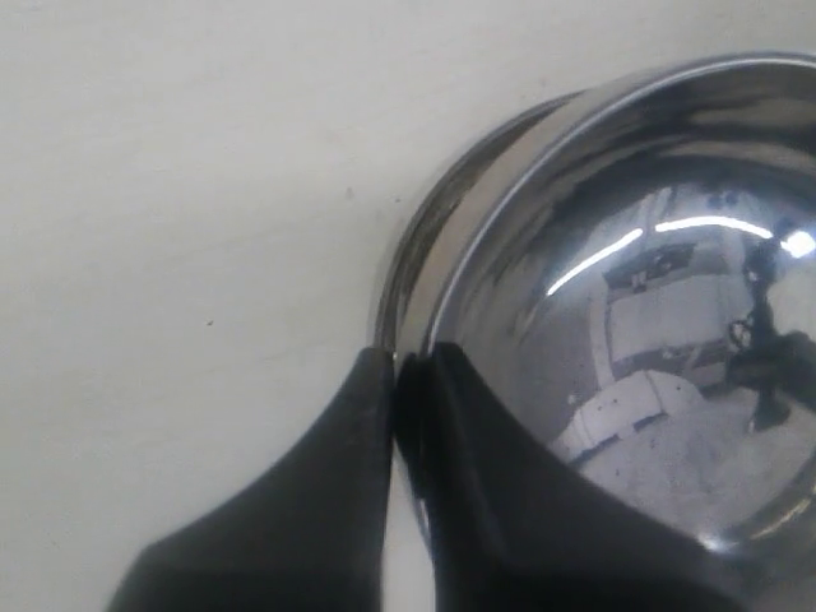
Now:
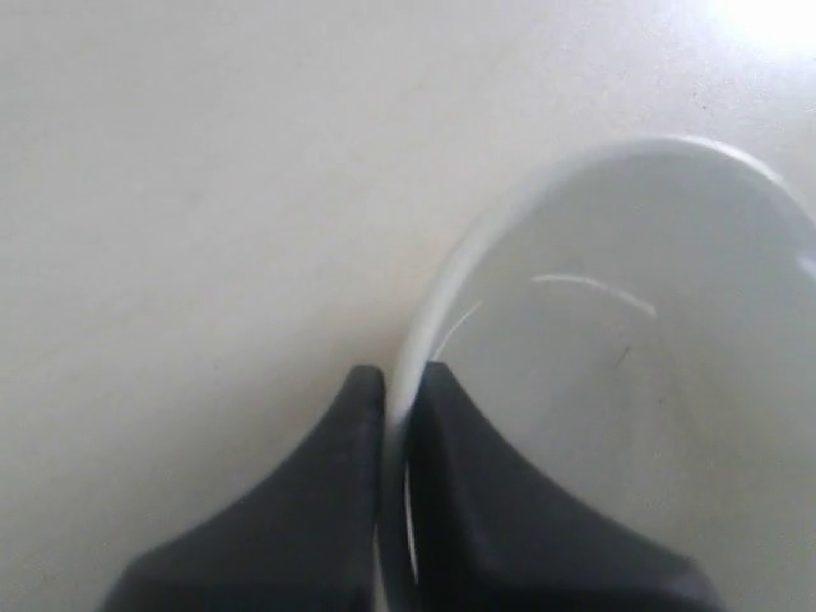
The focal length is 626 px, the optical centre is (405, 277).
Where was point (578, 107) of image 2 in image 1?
out of view
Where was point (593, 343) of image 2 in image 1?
out of view
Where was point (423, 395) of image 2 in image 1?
on the gripper
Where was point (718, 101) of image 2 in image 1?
out of view
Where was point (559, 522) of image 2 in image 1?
on the gripper
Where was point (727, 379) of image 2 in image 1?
out of view
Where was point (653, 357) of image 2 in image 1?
out of view
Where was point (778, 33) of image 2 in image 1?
out of view
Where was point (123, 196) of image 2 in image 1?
out of view
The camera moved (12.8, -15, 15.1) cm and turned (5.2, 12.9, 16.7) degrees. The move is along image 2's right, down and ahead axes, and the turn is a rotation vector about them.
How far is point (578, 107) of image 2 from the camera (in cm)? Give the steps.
Match in image 1: out of view, so can't triangulate
Depth by eye ≈ 17.9 cm
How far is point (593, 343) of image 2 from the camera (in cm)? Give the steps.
Match in image 1: out of view, so can't triangulate
Depth by eye ≈ 17.5 cm
